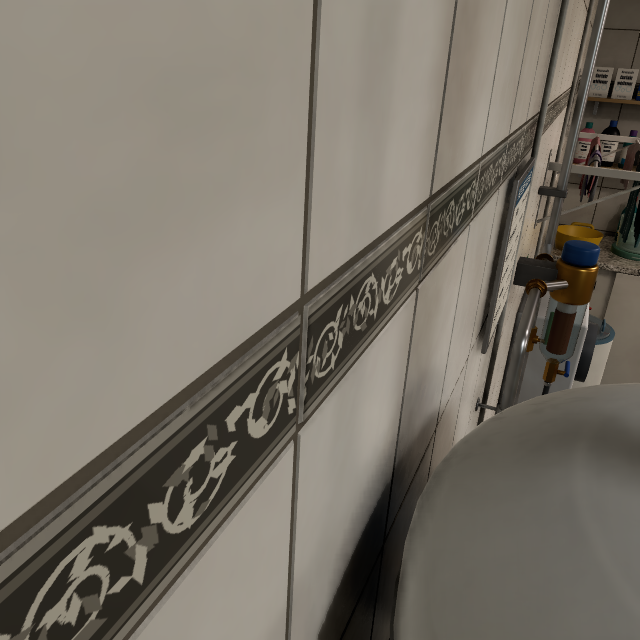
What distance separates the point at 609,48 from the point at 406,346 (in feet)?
11.430

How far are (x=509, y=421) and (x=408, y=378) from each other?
0.336 feet

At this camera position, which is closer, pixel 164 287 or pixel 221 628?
pixel 164 287

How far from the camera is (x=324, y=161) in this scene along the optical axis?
223 millimetres

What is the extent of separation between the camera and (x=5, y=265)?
103mm

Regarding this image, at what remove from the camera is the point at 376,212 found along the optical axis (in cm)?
29.8

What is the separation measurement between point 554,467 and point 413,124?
24.4 cm

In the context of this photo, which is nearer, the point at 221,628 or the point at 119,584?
the point at 119,584

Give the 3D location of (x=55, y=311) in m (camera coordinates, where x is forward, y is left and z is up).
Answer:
(0.116, 0.052, 0.002)

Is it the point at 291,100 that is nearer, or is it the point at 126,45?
the point at 126,45

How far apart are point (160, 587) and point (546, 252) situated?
1.642 metres

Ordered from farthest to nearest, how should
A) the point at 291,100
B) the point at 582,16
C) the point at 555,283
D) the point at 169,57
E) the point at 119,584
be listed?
the point at 582,16 > the point at 555,283 > the point at 291,100 > the point at 119,584 > the point at 169,57

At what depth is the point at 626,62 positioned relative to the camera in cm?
319.6

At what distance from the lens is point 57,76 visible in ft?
0.344

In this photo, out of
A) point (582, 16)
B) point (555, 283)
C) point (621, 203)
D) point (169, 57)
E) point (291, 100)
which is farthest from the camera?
point (621, 203)

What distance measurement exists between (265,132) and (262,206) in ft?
0.073

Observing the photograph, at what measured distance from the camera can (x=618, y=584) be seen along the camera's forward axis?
302mm

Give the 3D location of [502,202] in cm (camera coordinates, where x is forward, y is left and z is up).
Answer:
(84.9, -26.2, 16.9)

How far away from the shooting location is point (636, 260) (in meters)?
3.117

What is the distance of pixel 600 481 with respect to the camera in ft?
1.230

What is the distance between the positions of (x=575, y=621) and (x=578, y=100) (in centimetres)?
156.3

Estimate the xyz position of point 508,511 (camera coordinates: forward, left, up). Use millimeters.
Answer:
(379, -121, -123)

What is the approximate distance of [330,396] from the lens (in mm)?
295
